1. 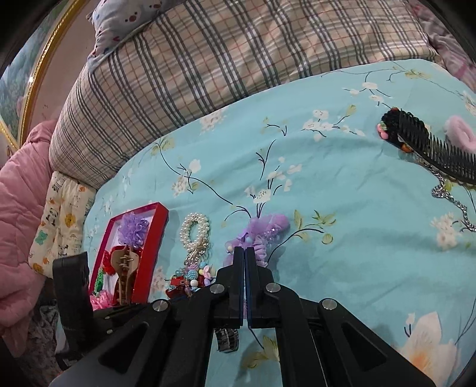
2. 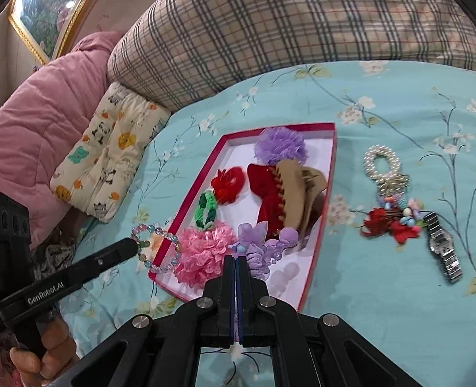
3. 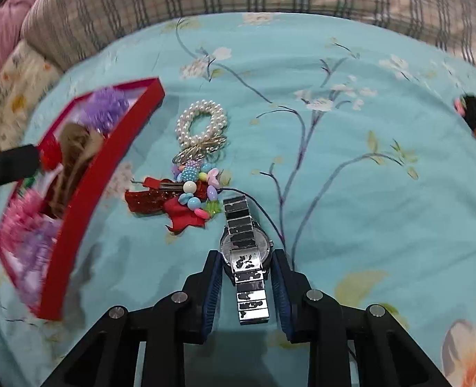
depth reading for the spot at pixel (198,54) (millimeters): 254
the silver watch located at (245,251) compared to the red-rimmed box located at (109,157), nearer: silver watch
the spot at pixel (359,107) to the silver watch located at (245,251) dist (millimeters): 153
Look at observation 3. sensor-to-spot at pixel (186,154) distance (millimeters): 185
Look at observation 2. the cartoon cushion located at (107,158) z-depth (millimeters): 561
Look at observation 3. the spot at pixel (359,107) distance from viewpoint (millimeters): 155
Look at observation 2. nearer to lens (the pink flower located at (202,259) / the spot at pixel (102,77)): pink flower located at (202,259)
